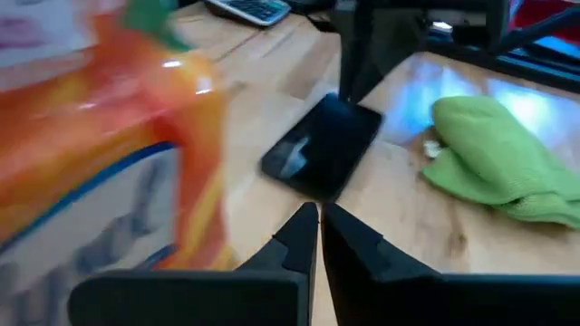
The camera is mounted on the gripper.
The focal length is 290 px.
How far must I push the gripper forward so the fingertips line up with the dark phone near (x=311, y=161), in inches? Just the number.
6.3

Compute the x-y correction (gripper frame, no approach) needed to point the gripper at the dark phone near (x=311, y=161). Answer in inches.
right 0.2, then down 1.3

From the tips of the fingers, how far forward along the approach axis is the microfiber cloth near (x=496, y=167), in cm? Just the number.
14.9

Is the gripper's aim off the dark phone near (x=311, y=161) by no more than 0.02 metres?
no

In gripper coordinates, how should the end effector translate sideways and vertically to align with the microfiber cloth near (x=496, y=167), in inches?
right 6.8, then down 1.4

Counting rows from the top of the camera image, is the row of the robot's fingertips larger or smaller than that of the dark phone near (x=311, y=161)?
larger

